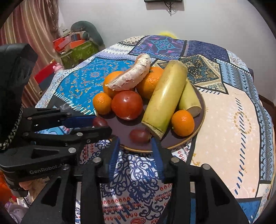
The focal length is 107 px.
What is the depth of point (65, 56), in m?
1.099
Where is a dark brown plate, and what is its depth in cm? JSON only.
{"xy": [174, 140], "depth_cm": 12.9}
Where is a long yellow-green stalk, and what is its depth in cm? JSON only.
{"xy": [163, 101], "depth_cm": 12.7}
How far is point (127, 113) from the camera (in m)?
0.151
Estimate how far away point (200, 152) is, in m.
0.123
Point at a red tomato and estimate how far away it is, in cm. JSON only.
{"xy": [127, 104], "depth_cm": 14.9}
